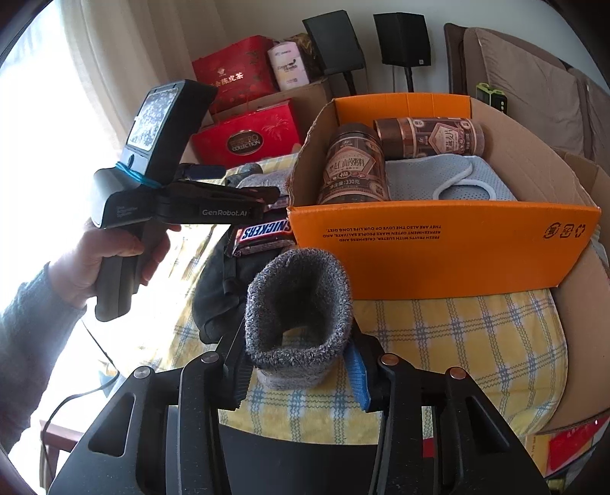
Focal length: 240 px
Query: How far back is the spot at pixel <328, 117> relative to the spot at pixel <208, 375>, as seen by the camera? I need it in millimetres. Answer in a sentence.
Result: The extra depth of the spot at pixel <328, 117> over the spot at pixel <208, 375> is 222 mm.
Query: Compare the depth of the spot at pixel <457, 267> and the spot at pixel <218, 258>. Which is farther? Answer in a sentence.
Result: When the spot at pixel <457, 267> and the spot at pixel <218, 258> are compared by camera distance, the farther is the spot at pixel <218, 258>.
Query: Distance of the spot at pixel <411, 342> from the lens? I need it in millimetres. Answer in a sentence.
Result: Measured from the camera, the spot at pixel <411, 342> is 143 mm away.
Query: Quick check: how far is the spot at pixel <208, 375> from the spot at pixel <411, 342>? I need it in millimetres. Answer in a sentence.
Result: The direct distance between the spot at pixel <208, 375> and the spot at pixel <411, 342> works out to 135 mm.
Query: How far away does the spot at pixel <422, 310> sit from the point where this was shot? I need it in millimetres. Answer in a sentence.
Result: The distance from the camera to the spot at pixel <422, 310> is 157 mm.
